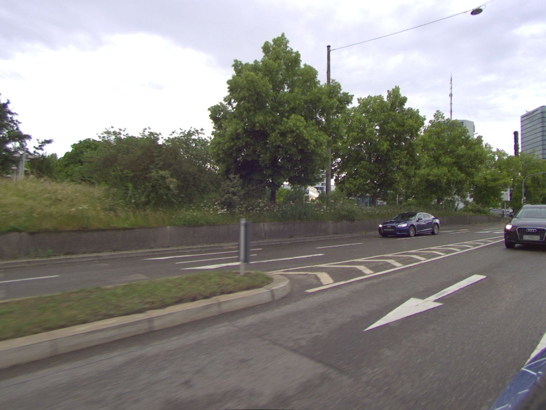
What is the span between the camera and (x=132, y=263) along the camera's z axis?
32.7 feet

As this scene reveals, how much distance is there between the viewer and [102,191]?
15816 mm

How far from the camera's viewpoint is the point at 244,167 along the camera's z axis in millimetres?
19681

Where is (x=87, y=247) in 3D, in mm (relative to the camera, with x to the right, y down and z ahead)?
(-6634, 1451, 11860)

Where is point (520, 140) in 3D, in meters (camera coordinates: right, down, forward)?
(33.73, -8.45, 47.49)

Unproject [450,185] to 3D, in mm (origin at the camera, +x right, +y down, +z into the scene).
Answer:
(15289, -1639, 29786)

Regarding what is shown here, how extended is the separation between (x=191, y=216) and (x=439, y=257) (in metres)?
9.98

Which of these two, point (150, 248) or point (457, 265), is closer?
point (457, 265)

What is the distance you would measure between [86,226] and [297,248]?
312 inches

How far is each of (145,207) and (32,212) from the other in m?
4.19

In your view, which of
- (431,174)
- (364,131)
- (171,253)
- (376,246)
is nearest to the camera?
(171,253)

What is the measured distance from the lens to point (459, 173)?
29.3 meters

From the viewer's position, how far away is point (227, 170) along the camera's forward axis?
20.3 meters

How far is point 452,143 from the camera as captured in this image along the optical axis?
102ft

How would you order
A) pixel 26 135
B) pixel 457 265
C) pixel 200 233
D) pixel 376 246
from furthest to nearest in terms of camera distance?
pixel 26 135 > pixel 200 233 > pixel 376 246 > pixel 457 265

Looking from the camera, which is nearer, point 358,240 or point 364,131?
point 358,240

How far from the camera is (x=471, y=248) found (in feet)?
40.3

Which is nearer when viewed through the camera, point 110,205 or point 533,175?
point 110,205

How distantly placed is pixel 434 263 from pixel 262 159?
34.3ft

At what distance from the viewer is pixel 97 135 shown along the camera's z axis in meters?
21.5

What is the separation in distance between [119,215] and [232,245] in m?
4.84

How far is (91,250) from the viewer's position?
11948mm

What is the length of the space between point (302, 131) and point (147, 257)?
28.9 ft
